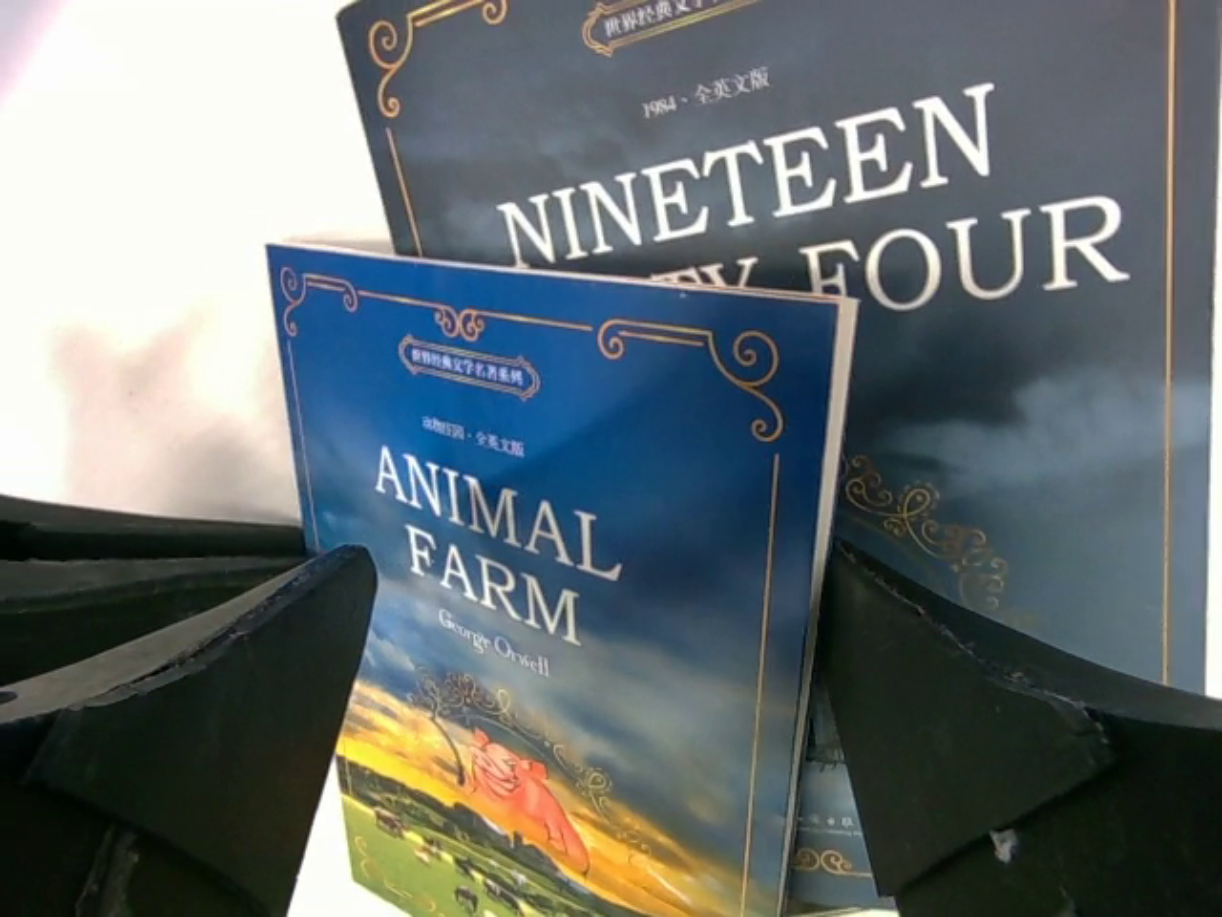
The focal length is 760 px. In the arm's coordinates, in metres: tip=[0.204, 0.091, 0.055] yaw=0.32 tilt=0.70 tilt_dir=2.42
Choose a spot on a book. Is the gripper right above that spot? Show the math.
Book: at (579, 469)
Spot straight below the gripper: (601, 549)
Error right in the image ~ -0.004 m
Error up in the image ~ 0.017 m
Image right, in the arm's axes = (cos(yaw), sin(yaw)) = (cos(0.32), sin(0.32)) = (0.949, 0.315)
Image up, in the arm's axes = (-sin(yaw), cos(yaw)) = (-0.315, 0.949)
Move = error right * image right + error up * image up = -0.004 * (0.949, 0.315) + 0.017 * (-0.315, 0.949) = (-0.009, 0.015) m
New position = tip + move = (0.204, 0.091) + (-0.009, 0.015) = (0.195, 0.106) m
Distance to move = sqrt((-0.009)**2 + 0.015**2) = 0.017 m
Lined up (within 0.02 m)? 0.017 < 0.02, so yes
